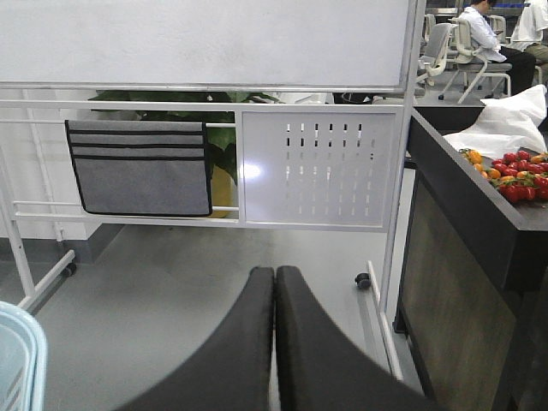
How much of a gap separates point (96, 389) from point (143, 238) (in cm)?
85.3

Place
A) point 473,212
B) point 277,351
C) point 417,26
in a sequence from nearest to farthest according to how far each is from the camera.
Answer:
point 277,351, point 473,212, point 417,26

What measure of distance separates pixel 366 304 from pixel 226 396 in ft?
5.15

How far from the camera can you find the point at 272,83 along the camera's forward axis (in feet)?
3.63

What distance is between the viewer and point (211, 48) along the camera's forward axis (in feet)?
3.56

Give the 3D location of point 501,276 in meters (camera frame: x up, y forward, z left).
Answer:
(-0.120, 0.611, -0.328)

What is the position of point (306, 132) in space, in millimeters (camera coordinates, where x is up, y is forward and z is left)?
(165, 1158, -92)

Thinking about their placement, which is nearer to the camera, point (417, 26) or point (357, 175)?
point (417, 26)

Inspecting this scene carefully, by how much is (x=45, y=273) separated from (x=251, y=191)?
1059 millimetres

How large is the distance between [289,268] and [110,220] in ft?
4.27

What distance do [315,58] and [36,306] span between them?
4.280 ft

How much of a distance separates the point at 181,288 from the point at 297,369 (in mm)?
1657

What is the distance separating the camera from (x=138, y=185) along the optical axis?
4.103 feet

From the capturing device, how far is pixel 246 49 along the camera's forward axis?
107.8 cm

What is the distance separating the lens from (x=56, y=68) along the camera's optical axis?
1135 millimetres

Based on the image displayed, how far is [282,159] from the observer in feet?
3.93

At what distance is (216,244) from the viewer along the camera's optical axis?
1.95m

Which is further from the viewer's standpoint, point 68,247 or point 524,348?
point 68,247

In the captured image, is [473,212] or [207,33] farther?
[207,33]

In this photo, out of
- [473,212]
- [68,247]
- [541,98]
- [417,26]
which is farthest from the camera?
[68,247]

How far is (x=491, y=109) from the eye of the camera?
114.9cm

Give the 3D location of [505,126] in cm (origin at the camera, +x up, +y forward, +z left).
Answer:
(17.1, 109.7, -60.0)

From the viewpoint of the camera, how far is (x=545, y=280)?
50.0 centimetres
